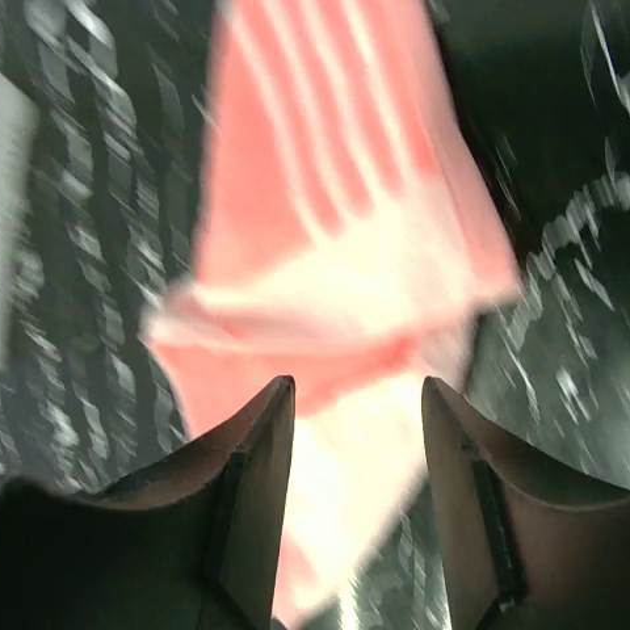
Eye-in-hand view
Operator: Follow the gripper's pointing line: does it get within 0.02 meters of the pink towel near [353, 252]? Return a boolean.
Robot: false
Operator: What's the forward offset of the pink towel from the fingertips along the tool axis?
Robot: 0.101 meters
